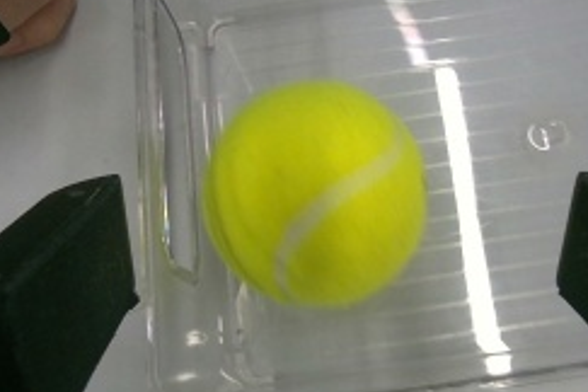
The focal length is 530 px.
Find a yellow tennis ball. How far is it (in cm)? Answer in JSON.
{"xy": [315, 194], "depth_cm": 13.8}
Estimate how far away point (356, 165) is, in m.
0.140
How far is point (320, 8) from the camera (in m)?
0.228
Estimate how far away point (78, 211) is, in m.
0.079
